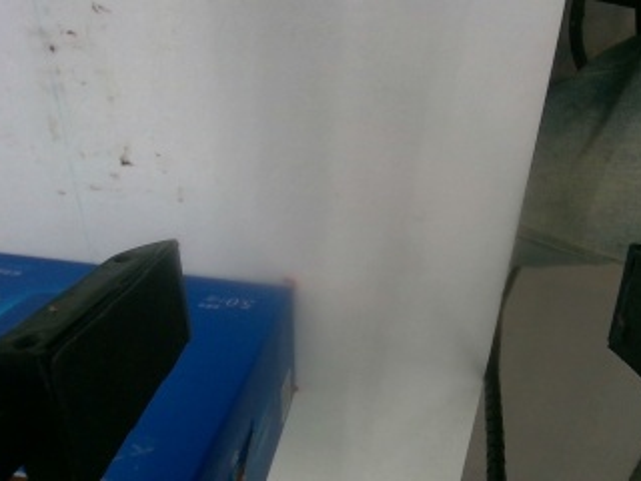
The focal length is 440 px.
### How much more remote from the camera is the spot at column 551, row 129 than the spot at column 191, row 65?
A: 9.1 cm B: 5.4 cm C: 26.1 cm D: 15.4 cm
A

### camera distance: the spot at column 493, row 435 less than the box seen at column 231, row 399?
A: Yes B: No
B

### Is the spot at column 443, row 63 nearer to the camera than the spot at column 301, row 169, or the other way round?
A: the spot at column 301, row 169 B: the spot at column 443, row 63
B

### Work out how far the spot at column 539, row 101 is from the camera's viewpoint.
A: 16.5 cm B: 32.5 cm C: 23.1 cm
C

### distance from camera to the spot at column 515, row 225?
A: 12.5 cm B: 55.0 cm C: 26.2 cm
C

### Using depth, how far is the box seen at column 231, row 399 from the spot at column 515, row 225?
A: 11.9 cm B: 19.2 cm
B

